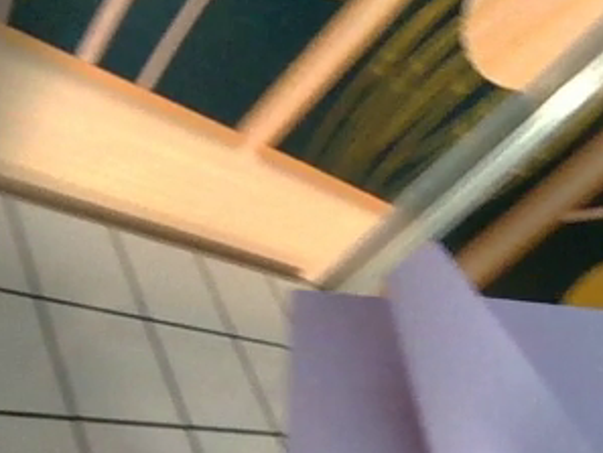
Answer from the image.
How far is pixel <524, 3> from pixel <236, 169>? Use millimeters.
299 millimetres or so.
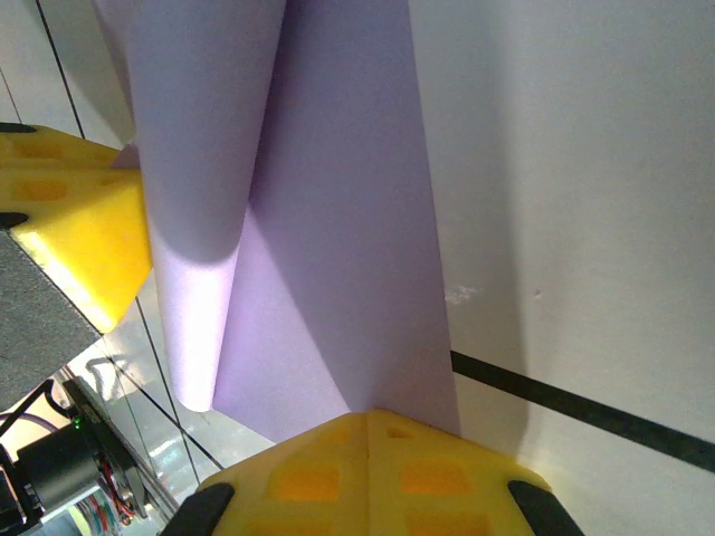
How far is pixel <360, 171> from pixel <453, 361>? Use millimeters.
34 millimetres or so.
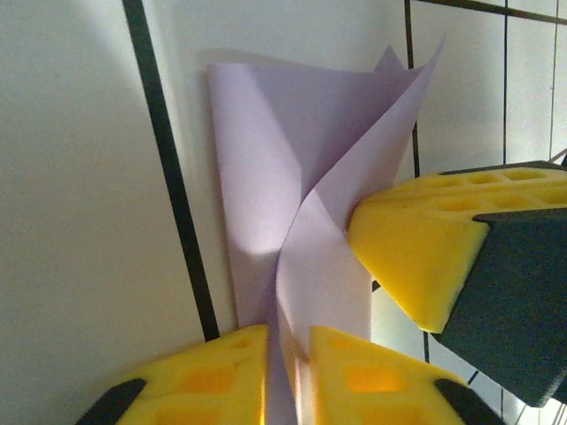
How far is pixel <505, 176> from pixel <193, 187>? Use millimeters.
99 millimetres or so.
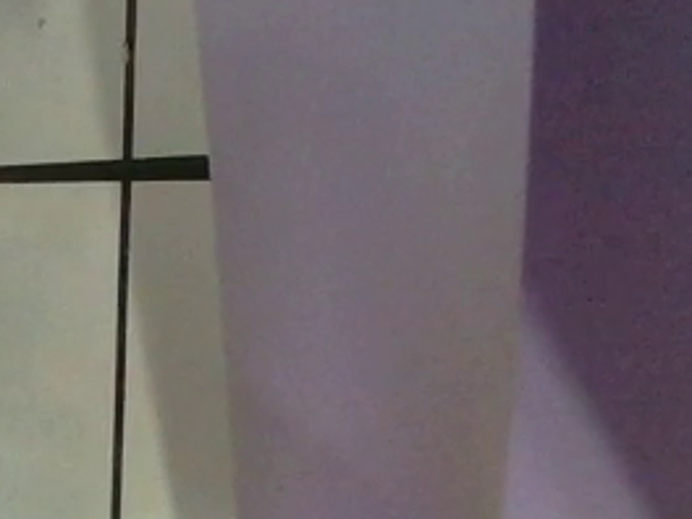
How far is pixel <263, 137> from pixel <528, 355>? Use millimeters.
56 millimetres or so.
